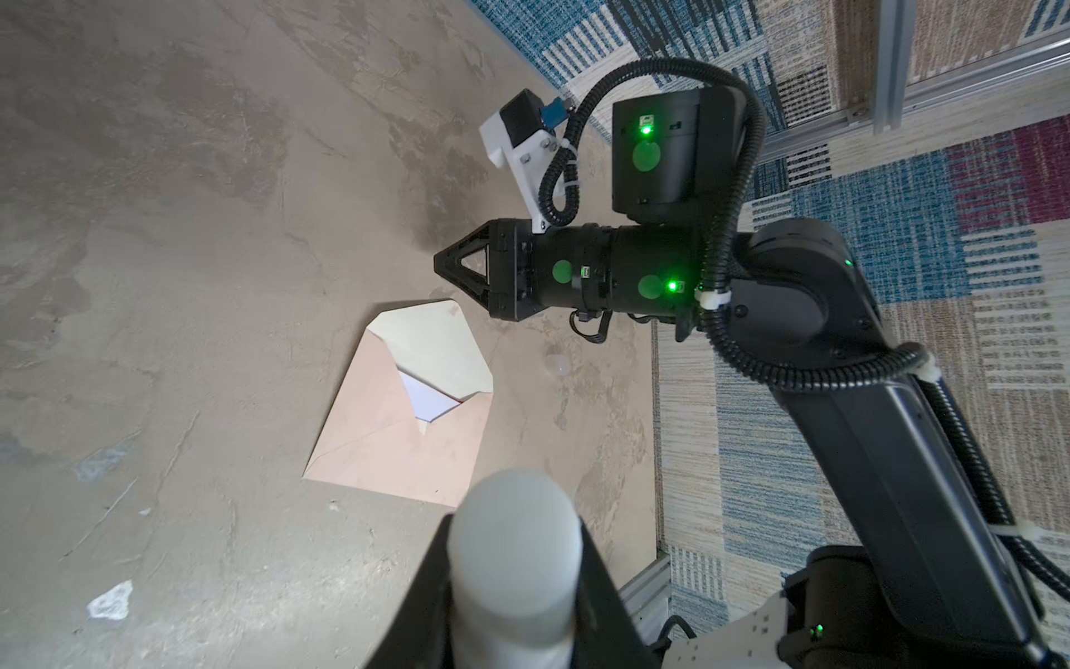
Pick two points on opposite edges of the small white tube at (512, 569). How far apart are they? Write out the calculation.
Real size ≈ 2.2 cm
Endpoints: (451, 569), (579, 569)
Apparent size = 579 - 451 = 128 px
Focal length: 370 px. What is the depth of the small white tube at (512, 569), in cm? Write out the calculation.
Distance = focal length * real size / apparent size = 370 * 2.2 / 128 = 6.4 cm
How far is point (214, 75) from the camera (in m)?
0.25
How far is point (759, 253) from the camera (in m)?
0.20
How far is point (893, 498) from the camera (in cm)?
20.0
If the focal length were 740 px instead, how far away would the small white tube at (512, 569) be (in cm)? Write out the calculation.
Distance = focal length * real size / apparent size = 740 * 2.2 / 128 = 12.7 cm
